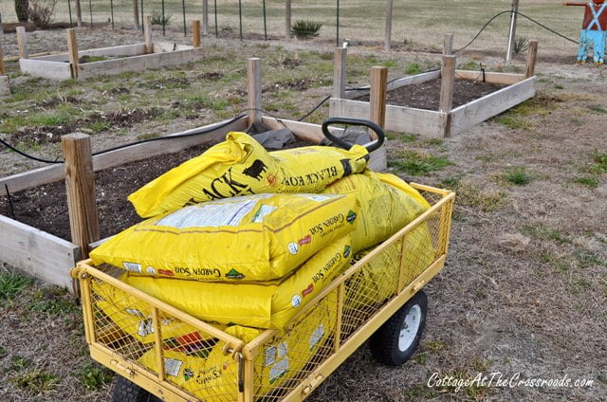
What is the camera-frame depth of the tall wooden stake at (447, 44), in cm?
983.6
